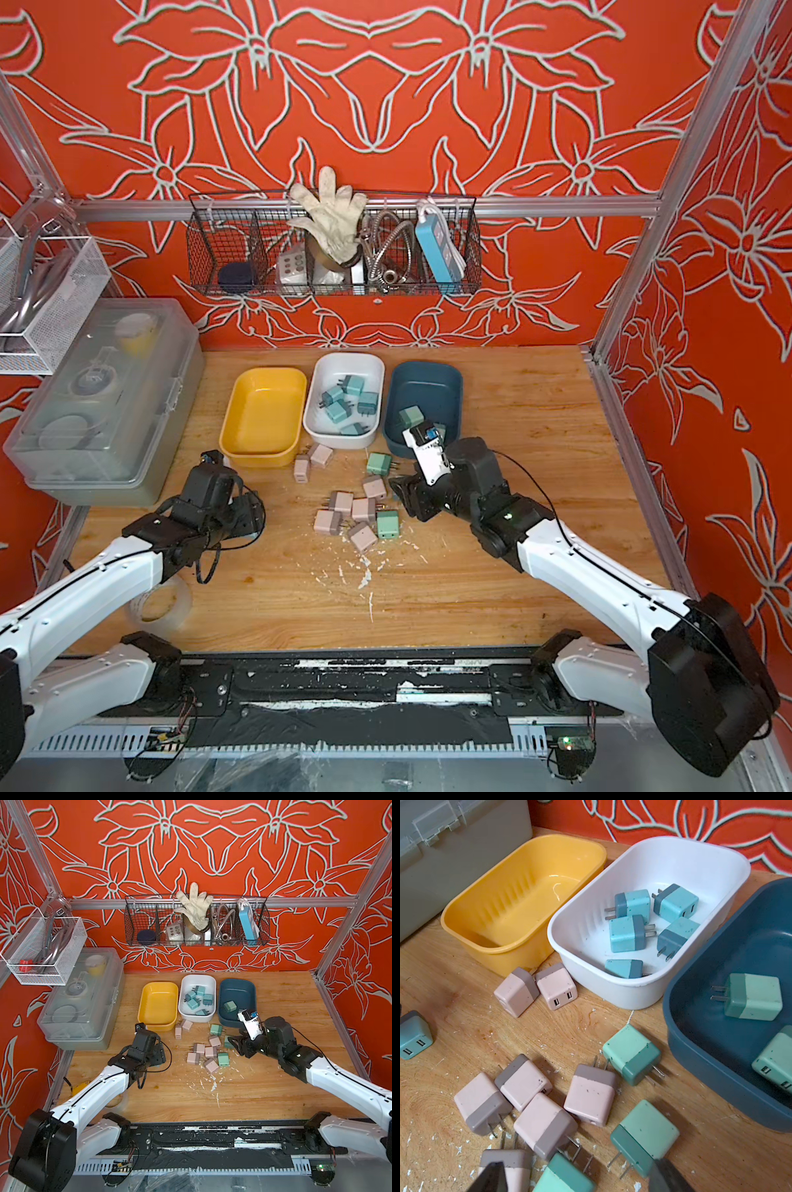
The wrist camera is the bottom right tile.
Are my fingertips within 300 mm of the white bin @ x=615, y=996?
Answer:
yes
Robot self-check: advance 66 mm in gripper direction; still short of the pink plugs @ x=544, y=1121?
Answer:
yes
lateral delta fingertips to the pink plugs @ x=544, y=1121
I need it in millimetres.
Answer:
left by 32
